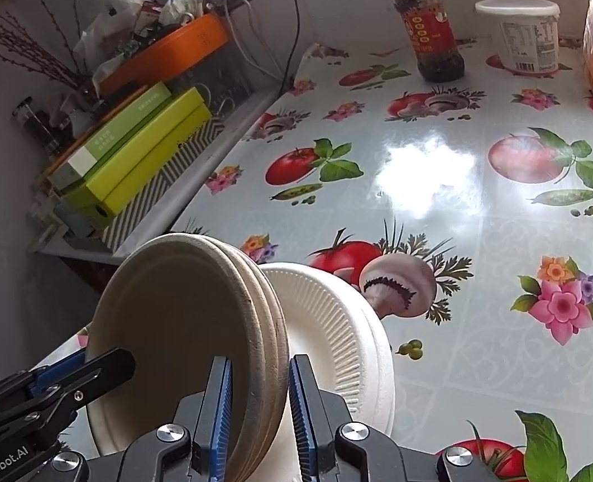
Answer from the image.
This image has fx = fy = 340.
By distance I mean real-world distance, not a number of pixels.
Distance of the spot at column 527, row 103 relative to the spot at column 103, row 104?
26.1 in
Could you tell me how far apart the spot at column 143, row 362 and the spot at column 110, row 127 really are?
18.2 in
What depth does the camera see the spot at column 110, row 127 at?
19.1 in
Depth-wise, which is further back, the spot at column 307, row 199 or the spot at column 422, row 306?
the spot at column 307, row 199
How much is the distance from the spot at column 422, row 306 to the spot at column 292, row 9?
23.8 in
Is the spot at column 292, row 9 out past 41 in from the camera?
no
